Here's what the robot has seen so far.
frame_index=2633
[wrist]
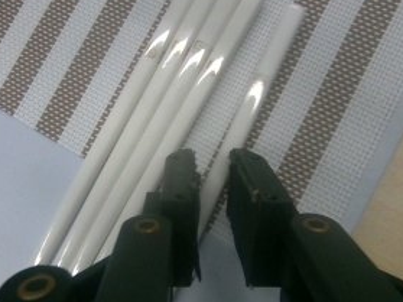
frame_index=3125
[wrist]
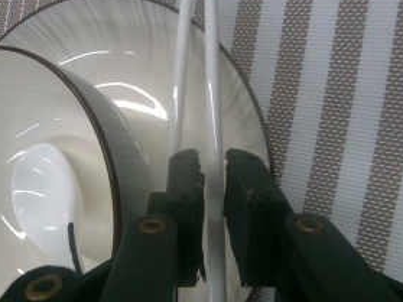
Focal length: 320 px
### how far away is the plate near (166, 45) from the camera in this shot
about 5.8 inches

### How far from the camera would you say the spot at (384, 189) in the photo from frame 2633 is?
about 5.1 inches

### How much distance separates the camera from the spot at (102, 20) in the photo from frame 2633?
about 5.0 inches

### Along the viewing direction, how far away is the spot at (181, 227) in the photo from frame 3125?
about 2.9 inches

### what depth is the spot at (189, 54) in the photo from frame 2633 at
about 4.5 inches

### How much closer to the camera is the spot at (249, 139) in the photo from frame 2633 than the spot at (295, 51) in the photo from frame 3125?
1.2 inches

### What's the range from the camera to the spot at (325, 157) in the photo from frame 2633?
about 4.5 inches

